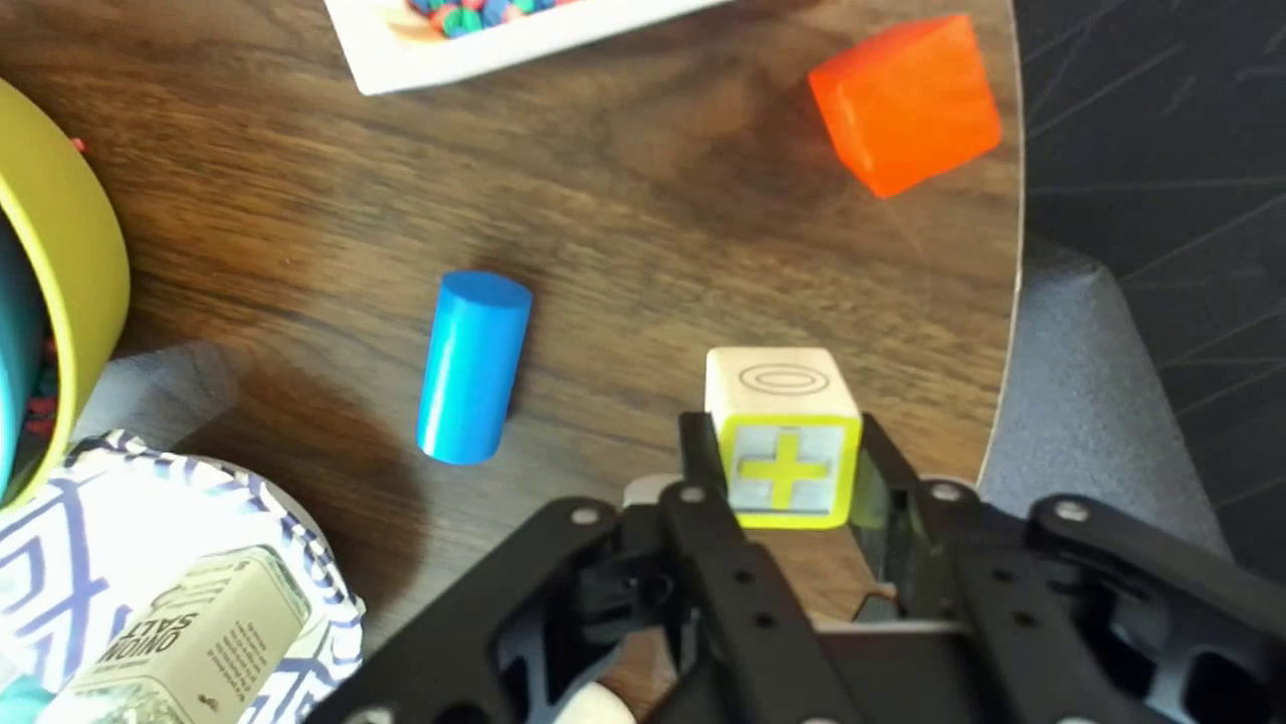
Toward the orange block at pixel (899, 88), the wooden block at pixel (784, 410) must move in the image in this vertical direction: up.
Moving the orange block at pixel (899, 88) over to the blue cylinder requires a horizontal shift in the frame to the left.
To place the wooden block at pixel (784, 410) at the blue cylinder, the robot would have to move it horizontally to the left in the image.
Along the image's vertical axis, the blue cylinder is displaced from the orange block at pixel (899, 88) in this direction: down.
Pushing the wooden block at pixel (784, 410) to the blue cylinder moves it, in depth from the camera, farther
